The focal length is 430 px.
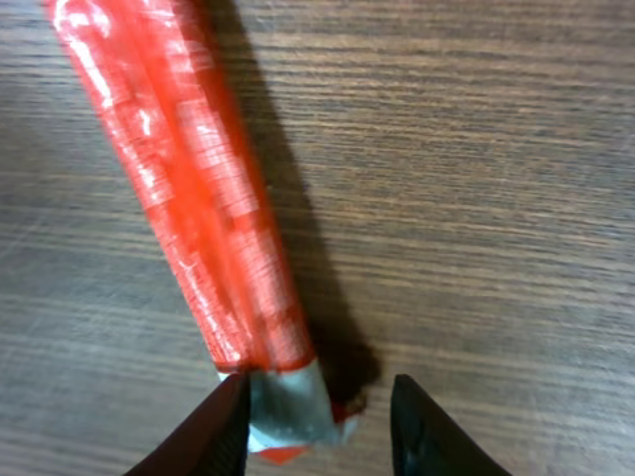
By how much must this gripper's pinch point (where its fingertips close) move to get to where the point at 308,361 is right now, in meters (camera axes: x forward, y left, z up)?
(0.002, 0.002, 0.007)

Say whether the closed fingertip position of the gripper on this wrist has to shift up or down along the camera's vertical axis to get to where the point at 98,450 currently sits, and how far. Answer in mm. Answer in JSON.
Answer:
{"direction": "down", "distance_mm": 28}

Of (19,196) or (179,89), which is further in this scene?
(19,196)

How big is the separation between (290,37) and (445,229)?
0.050 metres

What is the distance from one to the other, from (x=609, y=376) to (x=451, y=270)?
0.139 feet

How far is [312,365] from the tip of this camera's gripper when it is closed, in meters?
0.006

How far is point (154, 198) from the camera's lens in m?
0.092

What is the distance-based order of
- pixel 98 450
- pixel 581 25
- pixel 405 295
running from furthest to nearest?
pixel 98 450
pixel 405 295
pixel 581 25

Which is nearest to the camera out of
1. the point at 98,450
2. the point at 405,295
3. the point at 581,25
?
the point at 581,25

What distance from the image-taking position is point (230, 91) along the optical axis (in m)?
0.088

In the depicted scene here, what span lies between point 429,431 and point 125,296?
80 millimetres

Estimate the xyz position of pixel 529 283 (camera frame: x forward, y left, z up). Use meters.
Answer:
(0.090, -0.045, -0.010)

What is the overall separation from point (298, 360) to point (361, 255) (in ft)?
0.089

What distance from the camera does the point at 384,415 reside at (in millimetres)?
106

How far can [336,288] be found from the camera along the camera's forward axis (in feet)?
0.322

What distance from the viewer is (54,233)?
0.107 metres

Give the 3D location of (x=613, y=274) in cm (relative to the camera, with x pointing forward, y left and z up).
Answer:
(8.7, -6.1, -0.7)

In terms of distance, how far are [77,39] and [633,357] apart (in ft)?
0.439

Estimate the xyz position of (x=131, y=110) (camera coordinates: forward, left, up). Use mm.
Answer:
(88, 38, 26)

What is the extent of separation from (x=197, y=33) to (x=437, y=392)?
0.094m

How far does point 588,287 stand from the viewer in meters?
0.088

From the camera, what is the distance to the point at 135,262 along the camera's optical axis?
0.105 metres

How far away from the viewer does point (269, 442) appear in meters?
0.101

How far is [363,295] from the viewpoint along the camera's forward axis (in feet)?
0.319

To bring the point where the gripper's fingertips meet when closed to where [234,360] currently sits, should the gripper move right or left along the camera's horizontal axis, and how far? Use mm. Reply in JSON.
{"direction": "left", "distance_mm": 19}

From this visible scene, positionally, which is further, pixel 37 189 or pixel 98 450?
pixel 98 450

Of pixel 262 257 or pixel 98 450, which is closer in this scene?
pixel 262 257
